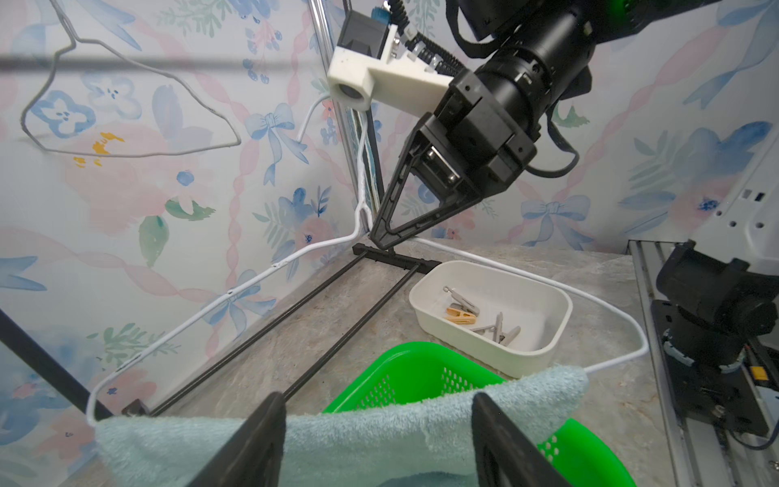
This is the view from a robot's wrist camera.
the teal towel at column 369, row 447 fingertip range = 107 mm
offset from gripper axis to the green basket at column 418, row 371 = 45 mm to the right, then 210 mm down
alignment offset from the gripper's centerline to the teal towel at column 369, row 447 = 9 mm to the left, then 99 mm down
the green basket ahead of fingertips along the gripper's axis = 190 mm
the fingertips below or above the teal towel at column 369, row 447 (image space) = above
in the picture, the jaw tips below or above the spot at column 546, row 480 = above
